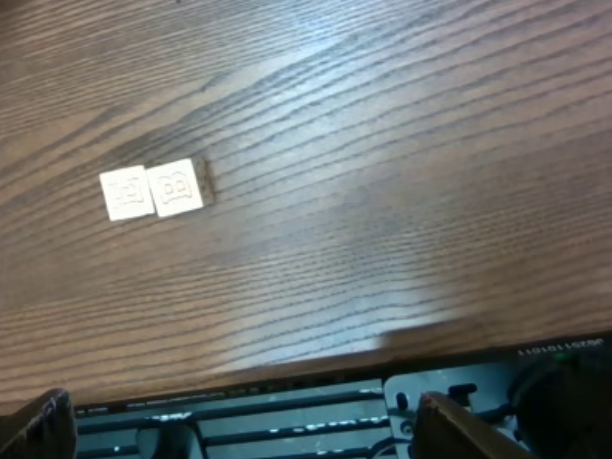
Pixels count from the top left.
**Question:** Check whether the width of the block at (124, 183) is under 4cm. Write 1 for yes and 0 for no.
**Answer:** 1

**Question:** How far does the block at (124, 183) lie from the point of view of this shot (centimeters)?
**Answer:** 30.8cm

